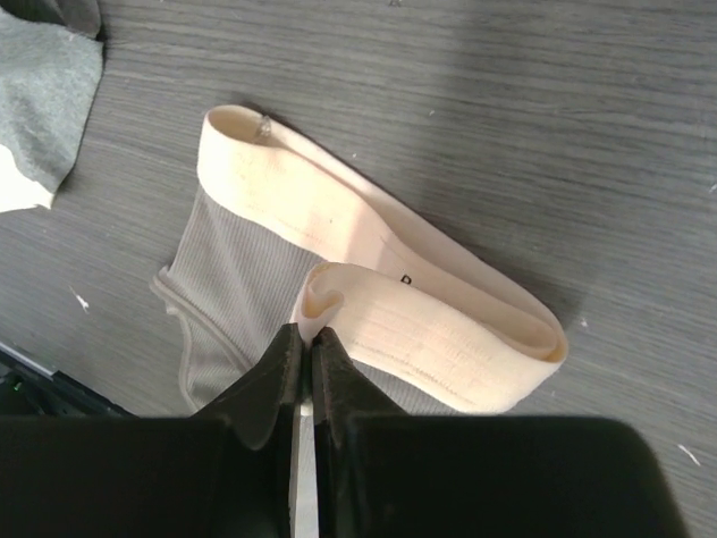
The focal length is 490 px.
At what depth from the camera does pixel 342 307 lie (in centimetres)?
15.7

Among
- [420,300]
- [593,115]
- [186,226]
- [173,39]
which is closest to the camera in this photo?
[593,115]

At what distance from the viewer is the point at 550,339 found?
0.172 metres

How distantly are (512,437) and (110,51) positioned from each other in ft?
0.764

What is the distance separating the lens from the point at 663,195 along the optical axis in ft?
0.479

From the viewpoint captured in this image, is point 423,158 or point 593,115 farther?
point 423,158

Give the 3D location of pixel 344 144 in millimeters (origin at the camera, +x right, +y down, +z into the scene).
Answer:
(-6, -45, 180)

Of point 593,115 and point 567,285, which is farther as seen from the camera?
point 567,285

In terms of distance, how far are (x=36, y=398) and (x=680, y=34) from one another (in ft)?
1.611

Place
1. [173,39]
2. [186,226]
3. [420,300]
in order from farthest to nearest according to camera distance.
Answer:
1. [186,226]
2. [173,39]
3. [420,300]

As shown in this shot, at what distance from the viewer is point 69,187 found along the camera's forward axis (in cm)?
26.3

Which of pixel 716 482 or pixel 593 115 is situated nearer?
pixel 593 115

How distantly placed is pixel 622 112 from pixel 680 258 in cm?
4.7

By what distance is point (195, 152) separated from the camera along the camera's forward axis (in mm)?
212

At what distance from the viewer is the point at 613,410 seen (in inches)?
7.31

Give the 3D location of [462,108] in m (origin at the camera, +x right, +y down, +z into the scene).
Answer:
(0.032, -0.050, 0.157)

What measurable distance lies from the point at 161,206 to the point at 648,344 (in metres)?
0.213

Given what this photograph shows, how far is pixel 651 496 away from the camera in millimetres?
33

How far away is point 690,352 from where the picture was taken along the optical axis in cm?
16.4

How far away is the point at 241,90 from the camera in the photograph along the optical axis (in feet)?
0.613

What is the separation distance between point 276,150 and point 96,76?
0.102m

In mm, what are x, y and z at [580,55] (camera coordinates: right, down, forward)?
(59, -58, 138)
